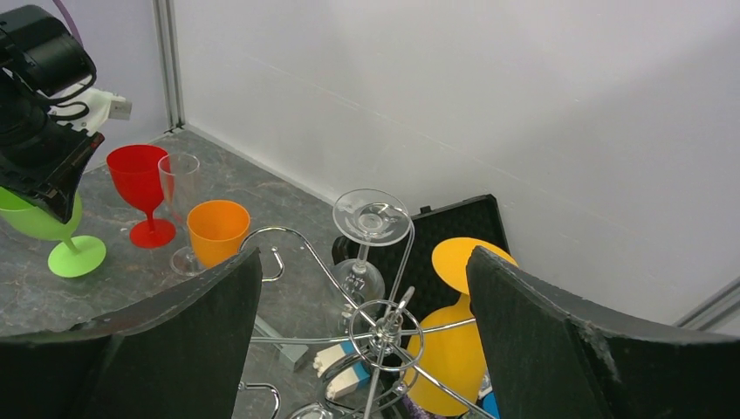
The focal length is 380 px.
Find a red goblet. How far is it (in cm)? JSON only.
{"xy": [132, 159], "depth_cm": 60.9}
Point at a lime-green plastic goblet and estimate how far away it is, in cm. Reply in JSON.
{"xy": [78, 255], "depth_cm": 58.1}
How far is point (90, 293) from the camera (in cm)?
57.8
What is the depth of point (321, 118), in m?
0.793
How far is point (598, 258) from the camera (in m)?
0.670
